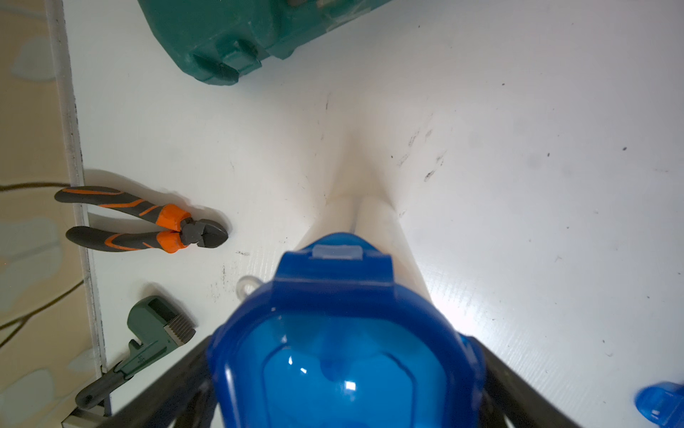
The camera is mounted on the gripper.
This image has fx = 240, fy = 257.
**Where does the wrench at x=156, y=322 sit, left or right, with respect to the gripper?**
Hmm, left.

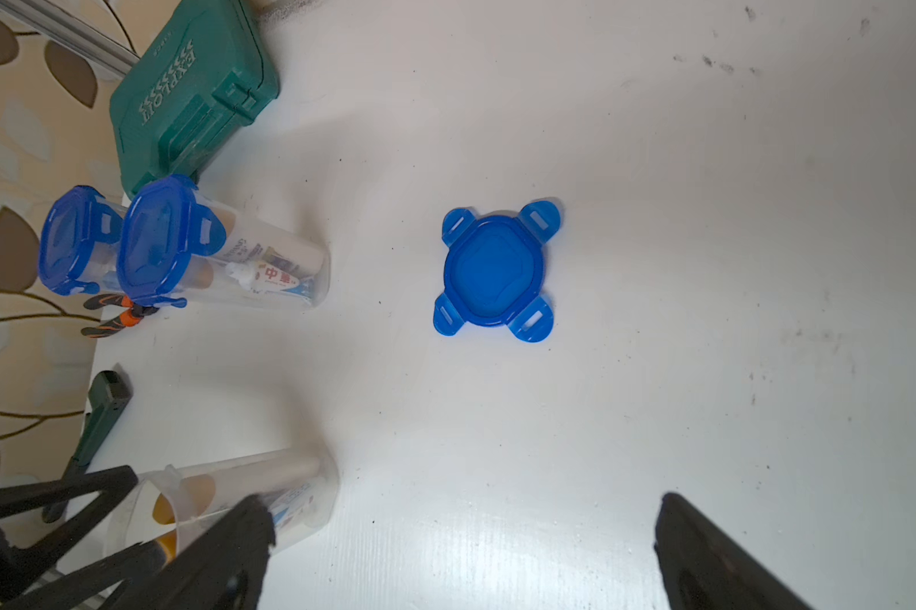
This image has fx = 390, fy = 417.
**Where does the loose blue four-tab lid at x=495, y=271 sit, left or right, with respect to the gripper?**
Hmm, right.

